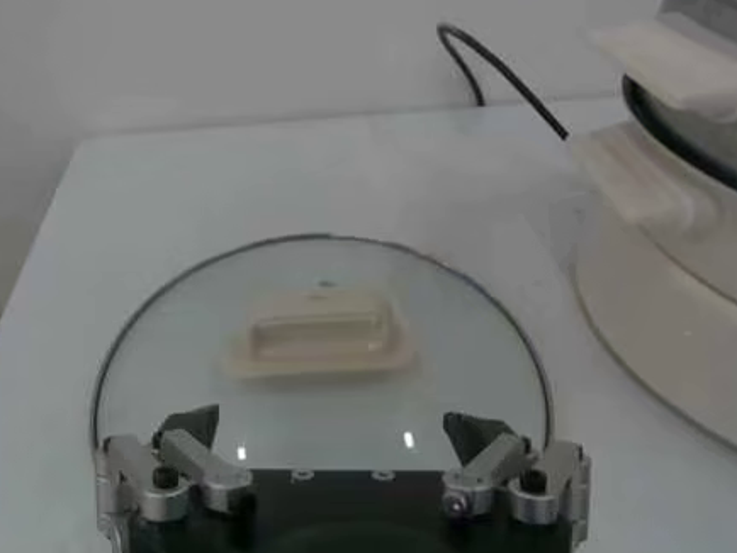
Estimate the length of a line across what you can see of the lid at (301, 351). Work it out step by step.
True span ≈ 27.7 cm
Edges: (114, 351), (532, 351)
Span in pixels = 532 - 114 = 418 px
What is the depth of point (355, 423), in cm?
33.1
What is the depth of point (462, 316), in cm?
38.8
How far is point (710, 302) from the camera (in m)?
0.288
